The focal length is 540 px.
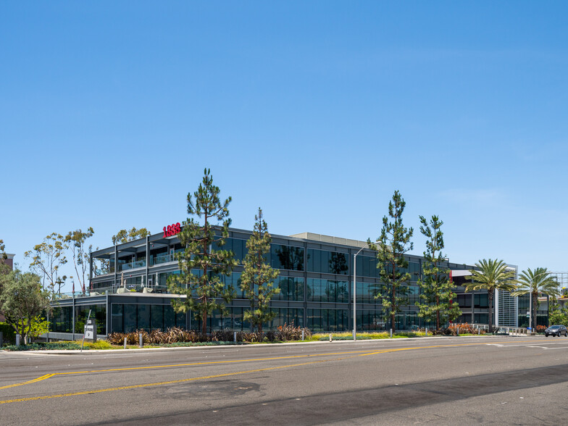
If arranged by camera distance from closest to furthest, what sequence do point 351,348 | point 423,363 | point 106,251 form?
point 423,363, point 351,348, point 106,251

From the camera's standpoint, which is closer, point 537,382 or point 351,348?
point 537,382

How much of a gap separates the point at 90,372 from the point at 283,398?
33.5ft

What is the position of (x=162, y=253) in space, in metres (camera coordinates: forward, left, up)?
(66.27, 14.71, -4.90)

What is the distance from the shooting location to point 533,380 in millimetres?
19481

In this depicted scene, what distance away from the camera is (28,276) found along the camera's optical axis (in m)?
41.1

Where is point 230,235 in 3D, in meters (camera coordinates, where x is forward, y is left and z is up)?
(58.13, 5.68, -2.37)

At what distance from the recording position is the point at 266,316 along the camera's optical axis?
4995 cm

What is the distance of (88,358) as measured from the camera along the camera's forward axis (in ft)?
97.0

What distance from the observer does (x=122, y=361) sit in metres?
27.5

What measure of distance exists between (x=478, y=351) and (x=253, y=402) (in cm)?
2582

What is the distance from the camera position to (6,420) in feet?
39.2

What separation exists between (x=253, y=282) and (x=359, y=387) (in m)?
33.6

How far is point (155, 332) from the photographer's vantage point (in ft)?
140

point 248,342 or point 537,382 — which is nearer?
point 537,382

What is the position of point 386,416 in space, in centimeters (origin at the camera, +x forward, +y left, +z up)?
(1255, -238, -472)

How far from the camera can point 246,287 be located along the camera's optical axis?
50083mm

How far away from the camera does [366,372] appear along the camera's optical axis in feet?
72.5

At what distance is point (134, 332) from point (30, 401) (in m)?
28.6

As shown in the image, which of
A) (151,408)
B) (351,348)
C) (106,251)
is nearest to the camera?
(151,408)

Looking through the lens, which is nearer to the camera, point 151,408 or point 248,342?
point 151,408

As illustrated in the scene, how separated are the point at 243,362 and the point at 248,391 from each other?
984 centimetres

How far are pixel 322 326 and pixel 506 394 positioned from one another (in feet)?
167
